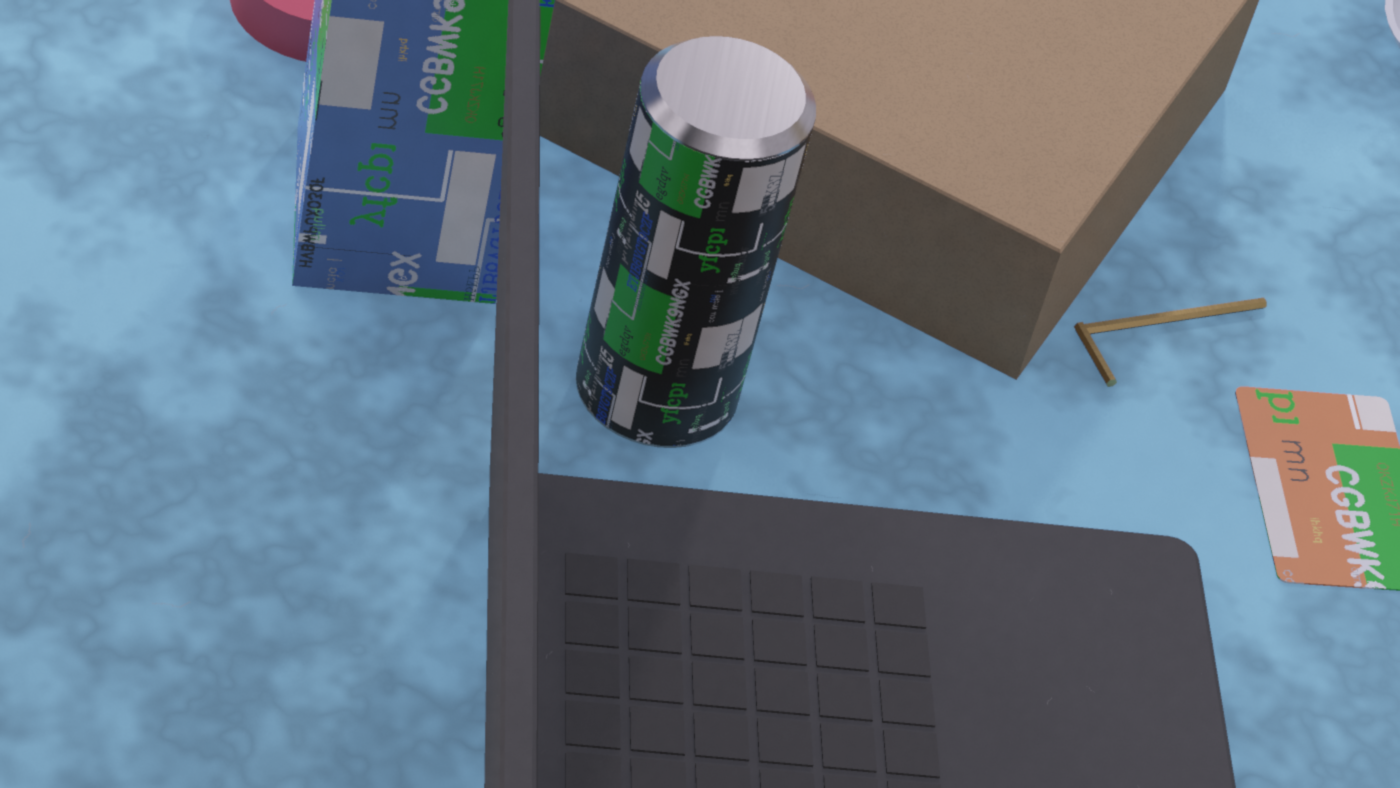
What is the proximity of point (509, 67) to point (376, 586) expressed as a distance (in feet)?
0.69

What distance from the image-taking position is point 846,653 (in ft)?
3.59

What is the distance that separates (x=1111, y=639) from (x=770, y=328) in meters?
0.17

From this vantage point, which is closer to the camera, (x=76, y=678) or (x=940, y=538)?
(x=76, y=678)

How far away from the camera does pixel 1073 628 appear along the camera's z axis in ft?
3.67

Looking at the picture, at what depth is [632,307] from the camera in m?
1.11

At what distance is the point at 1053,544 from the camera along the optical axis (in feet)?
3.74

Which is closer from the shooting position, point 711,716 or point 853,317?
point 711,716

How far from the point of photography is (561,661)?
1.07m

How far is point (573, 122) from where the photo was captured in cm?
123.4

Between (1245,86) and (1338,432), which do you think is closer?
(1338,432)

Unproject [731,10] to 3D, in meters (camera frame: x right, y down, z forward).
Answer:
(0.011, -0.128, 1.215)

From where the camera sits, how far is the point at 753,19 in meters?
1.21

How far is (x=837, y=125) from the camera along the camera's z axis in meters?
1.19

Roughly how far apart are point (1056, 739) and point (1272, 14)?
0.39 meters

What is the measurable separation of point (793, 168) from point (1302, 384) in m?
0.24

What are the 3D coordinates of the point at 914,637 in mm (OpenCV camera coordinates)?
(65, 74, 1103)
